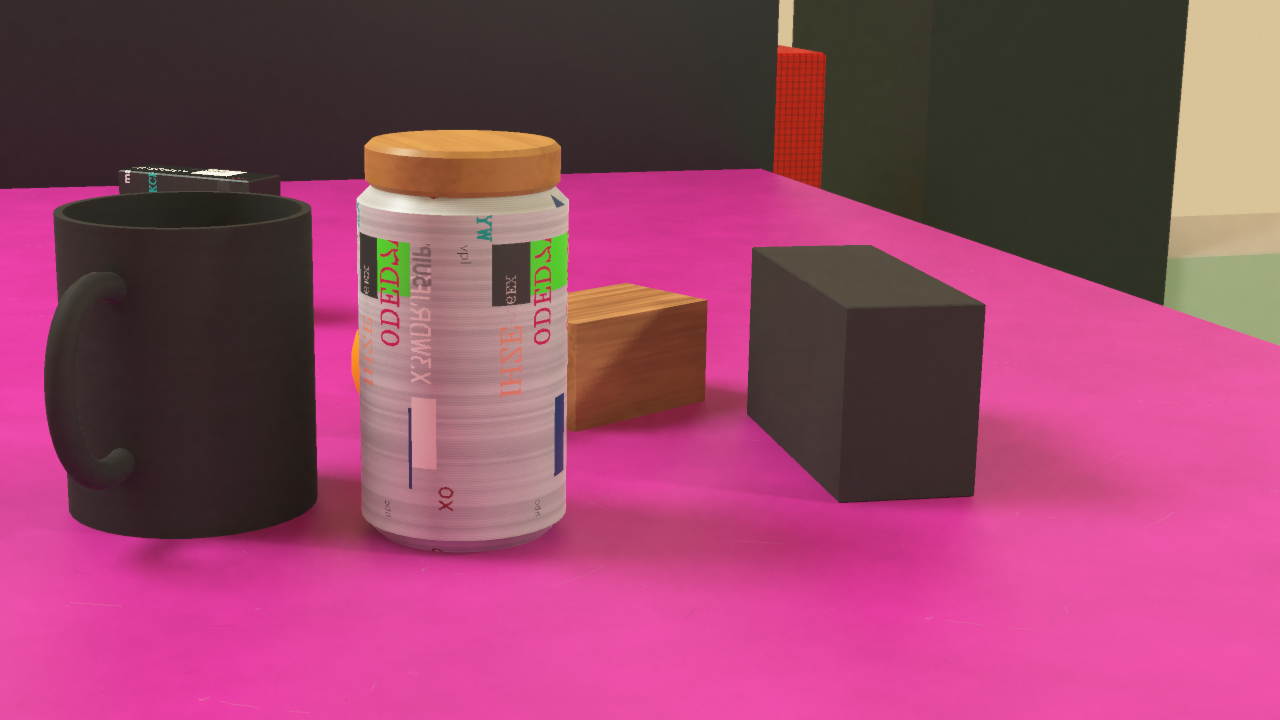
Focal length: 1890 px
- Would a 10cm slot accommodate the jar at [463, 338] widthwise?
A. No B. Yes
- B
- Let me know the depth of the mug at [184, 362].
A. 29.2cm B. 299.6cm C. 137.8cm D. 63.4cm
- D
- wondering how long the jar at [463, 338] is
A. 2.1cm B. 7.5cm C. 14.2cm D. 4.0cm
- C
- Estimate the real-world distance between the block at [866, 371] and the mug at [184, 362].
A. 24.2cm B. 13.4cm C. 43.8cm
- A
